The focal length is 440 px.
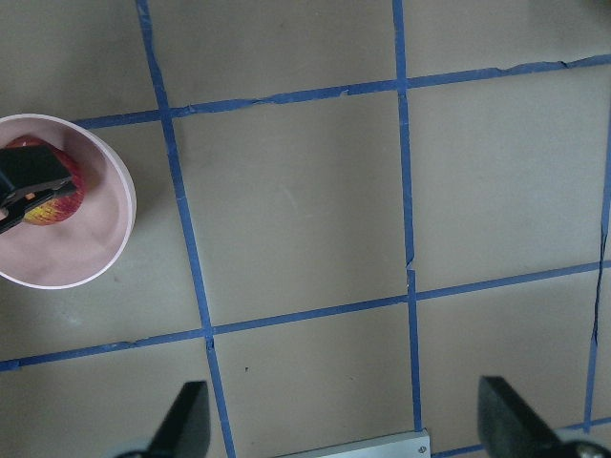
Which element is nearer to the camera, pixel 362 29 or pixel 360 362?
pixel 362 29

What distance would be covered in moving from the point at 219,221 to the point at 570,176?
39.3 cm

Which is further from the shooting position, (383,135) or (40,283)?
(383,135)

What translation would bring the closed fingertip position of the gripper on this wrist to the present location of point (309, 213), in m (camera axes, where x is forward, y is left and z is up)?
(0.310, 0.012, 0.074)

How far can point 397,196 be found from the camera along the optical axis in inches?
18.78

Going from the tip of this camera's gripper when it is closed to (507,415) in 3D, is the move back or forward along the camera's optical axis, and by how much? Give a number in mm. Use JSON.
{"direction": "back", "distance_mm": 36}

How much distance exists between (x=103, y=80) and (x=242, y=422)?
409mm

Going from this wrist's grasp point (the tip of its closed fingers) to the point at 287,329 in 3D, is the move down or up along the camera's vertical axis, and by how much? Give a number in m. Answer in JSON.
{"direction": "down", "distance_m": 0.059}

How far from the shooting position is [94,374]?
0.49 metres

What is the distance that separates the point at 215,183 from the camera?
44.9cm

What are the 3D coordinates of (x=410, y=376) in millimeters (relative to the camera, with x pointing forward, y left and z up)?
(545, -123, -186)

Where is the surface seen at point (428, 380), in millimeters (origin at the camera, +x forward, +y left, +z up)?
(550, -146, -192)

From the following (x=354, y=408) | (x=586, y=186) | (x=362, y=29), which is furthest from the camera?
(x=354, y=408)

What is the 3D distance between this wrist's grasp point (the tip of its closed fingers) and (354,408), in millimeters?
425

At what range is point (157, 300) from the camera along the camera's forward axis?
1.565 feet

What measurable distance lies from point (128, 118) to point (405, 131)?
0.902 ft

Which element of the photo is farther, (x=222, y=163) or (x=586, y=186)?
(x=586, y=186)

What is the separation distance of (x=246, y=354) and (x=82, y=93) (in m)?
0.32

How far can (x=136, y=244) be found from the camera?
0.46 metres

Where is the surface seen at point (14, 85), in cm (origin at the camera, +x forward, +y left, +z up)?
(40.2, 27.2, 12.9)

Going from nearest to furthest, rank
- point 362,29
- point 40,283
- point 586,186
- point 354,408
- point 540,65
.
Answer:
point 40,283
point 362,29
point 540,65
point 586,186
point 354,408

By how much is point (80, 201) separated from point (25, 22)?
0.17 meters

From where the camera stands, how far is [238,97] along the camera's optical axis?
429 mm

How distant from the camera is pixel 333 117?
1.460 ft

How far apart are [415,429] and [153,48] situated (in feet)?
1.76

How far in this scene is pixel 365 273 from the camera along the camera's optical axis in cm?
49.8

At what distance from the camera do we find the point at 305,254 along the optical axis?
483mm
